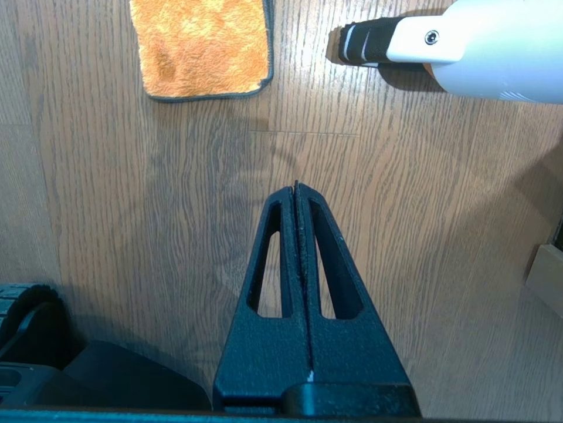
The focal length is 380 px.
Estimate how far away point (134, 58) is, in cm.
40.3
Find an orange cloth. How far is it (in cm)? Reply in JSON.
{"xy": [203, 40], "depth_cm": 38.9}
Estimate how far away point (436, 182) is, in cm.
44.3
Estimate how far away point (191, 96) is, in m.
0.413
